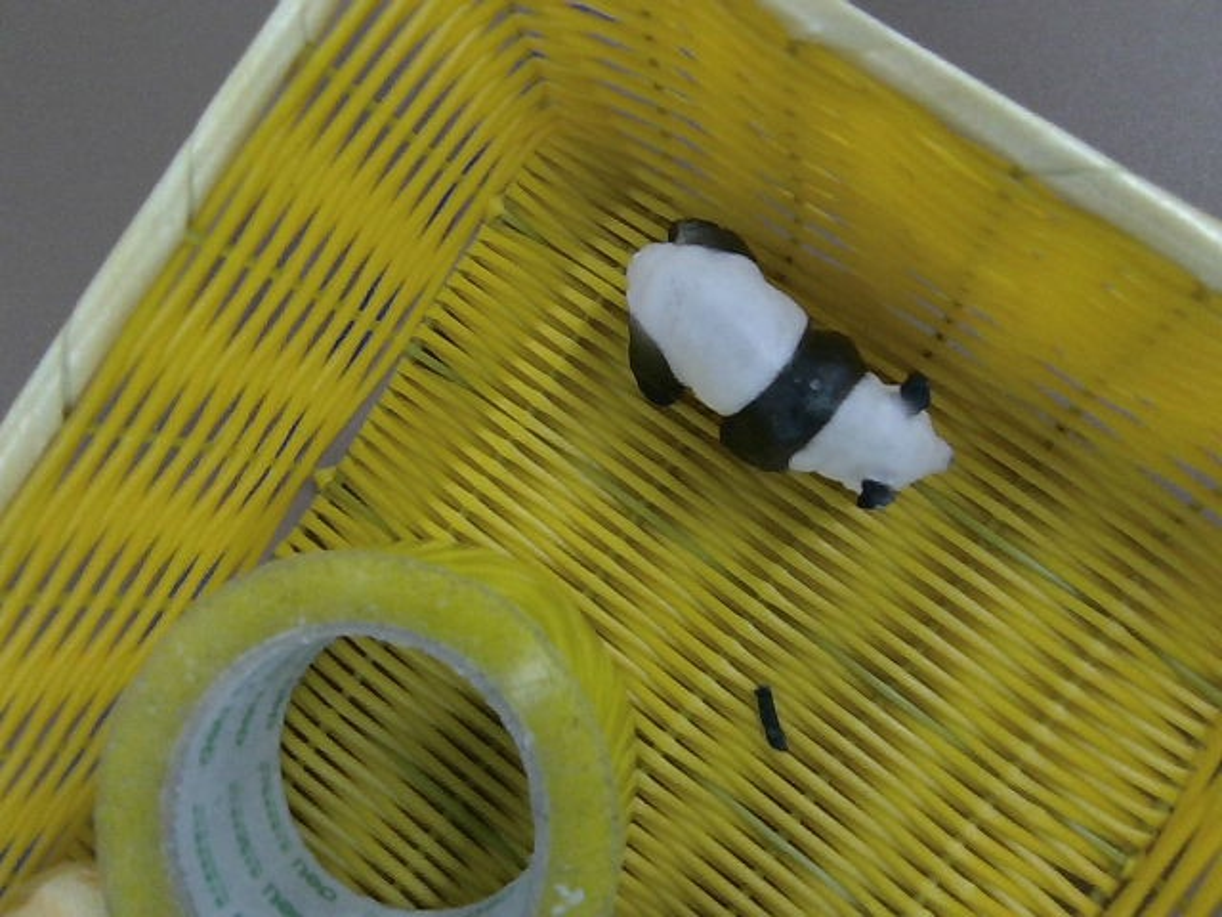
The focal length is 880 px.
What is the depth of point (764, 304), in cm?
18.8
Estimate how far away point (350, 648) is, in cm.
23.6
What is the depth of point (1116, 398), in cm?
19.3
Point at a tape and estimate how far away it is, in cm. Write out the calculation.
Location: (197, 831)
Edges: (111, 732), (631, 732)
Size in the image = 631 - 111 = 520 px
Real size ~ 11.6 cm
Depth = focal length * real size / size in the image = 880 * 11.6 / 520 = 19.6 cm
